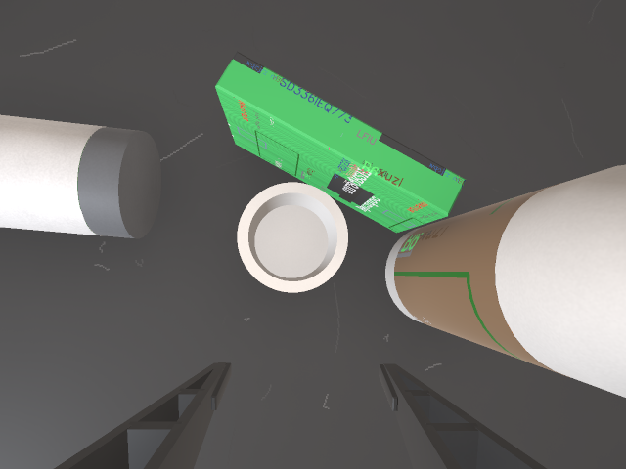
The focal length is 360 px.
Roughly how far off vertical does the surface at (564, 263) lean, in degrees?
22°.
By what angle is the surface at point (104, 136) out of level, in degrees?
40°.
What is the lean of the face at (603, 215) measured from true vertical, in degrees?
22°.
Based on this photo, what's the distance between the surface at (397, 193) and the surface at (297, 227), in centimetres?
6.4 centimetres.
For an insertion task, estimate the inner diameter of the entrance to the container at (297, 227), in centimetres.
4.0 centimetres.
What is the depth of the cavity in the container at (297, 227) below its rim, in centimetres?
2.6 centimetres.
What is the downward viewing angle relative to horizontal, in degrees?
82°.
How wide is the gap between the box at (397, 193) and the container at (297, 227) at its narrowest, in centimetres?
0.6 centimetres.
